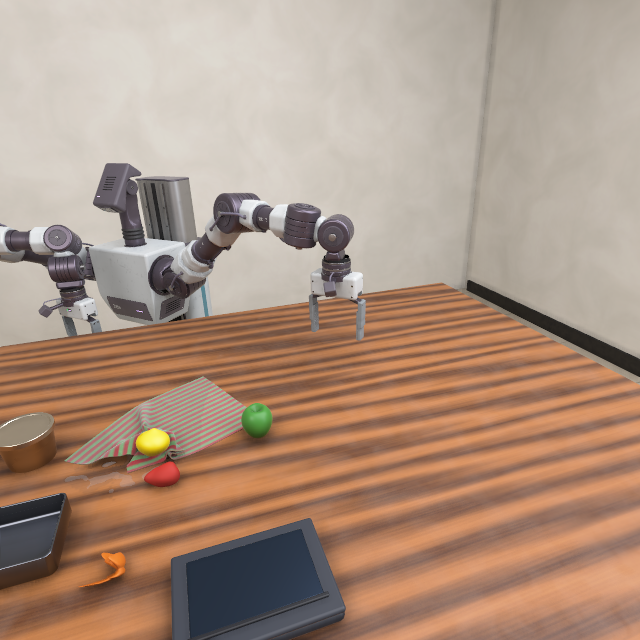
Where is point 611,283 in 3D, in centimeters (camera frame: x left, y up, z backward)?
(-162.6, 20.4, -241.7)

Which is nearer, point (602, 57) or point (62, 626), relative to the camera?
point (62, 626)

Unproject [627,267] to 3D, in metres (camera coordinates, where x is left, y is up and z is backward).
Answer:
(-1.644, 0.281, -2.316)

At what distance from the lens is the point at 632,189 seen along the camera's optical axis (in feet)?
7.312

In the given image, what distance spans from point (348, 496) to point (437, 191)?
303.4cm

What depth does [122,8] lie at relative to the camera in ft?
7.512

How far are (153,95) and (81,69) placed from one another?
367 mm

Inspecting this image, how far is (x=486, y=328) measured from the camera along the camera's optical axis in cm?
115.7

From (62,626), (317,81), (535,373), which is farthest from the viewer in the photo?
(317,81)

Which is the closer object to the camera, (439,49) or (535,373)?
(535,373)

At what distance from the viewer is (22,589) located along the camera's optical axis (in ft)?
1.703

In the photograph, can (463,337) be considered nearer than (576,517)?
No

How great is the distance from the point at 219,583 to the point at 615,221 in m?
2.652

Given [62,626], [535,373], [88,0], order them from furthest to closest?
1. [88,0]
2. [535,373]
3. [62,626]

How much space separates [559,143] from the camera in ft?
8.524

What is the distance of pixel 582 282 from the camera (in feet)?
8.505

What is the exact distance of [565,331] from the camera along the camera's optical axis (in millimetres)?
2740

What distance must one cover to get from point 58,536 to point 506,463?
2.128 ft

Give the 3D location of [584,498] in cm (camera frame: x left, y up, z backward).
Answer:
(-37.9, -25.6, -62.2)

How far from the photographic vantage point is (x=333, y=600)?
18.63 inches

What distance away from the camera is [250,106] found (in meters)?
2.657

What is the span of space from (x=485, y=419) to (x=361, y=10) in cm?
279.1

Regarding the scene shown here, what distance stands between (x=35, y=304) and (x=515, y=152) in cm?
326.4
